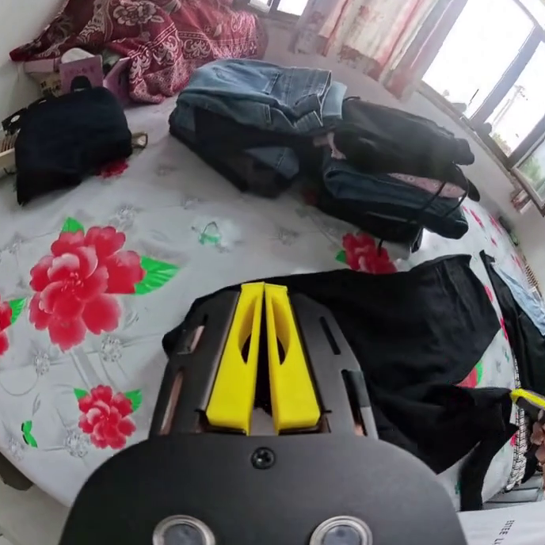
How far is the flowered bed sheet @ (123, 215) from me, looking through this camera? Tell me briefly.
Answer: The range from the camera to the flowered bed sheet @ (123, 215) is 34.5 cm.
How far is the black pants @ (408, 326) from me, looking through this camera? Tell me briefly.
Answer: The range from the camera to the black pants @ (408, 326) is 39.7 cm.
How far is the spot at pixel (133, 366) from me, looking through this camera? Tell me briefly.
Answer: The range from the camera to the spot at pixel (133, 366) is 24.1 cm.
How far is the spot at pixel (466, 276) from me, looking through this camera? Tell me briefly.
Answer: The range from the camera to the spot at pixel (466, 276) is 59.8 cm.
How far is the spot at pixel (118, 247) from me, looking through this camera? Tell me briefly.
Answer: The range from the camera to the spot at pixel (118, 247) is 31.3 cm.
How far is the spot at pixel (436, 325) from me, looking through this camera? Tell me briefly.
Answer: The range from the camera to the spot at pixel (436, 325) is 43.2 cm.
